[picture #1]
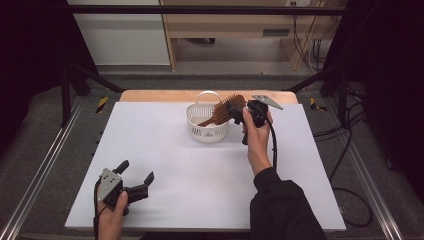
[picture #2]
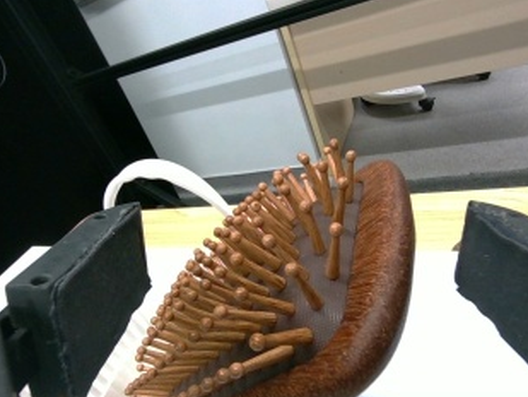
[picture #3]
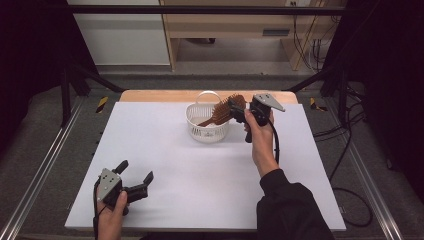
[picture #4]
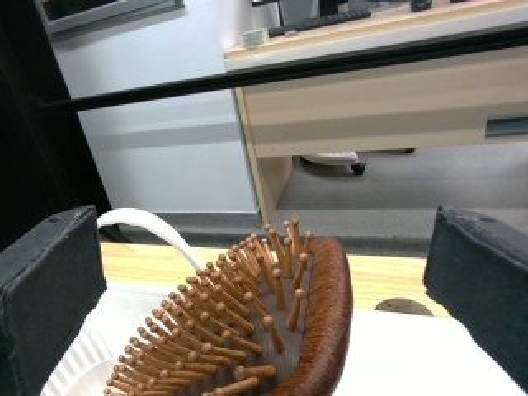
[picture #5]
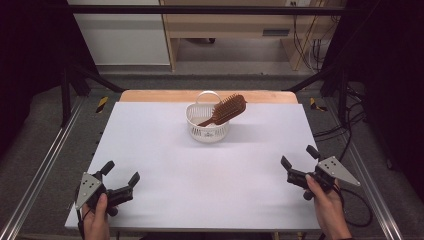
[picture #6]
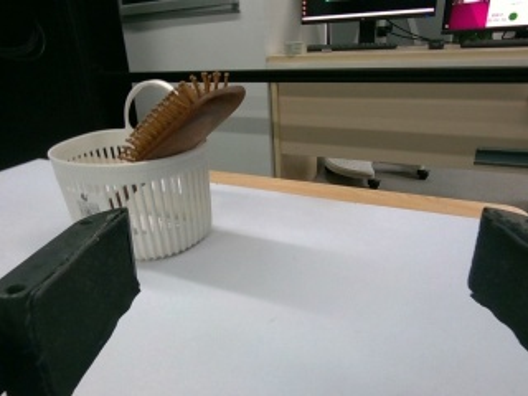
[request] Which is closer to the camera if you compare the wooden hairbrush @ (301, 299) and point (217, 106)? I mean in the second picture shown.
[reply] wooden hairbrush @ (301, 299)
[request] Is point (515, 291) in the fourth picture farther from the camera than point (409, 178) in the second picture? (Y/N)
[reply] N
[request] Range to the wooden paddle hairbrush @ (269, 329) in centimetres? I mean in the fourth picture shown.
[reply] 11
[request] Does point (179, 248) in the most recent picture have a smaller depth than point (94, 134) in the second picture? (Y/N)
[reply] Y
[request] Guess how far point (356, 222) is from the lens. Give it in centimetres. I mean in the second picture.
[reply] 10
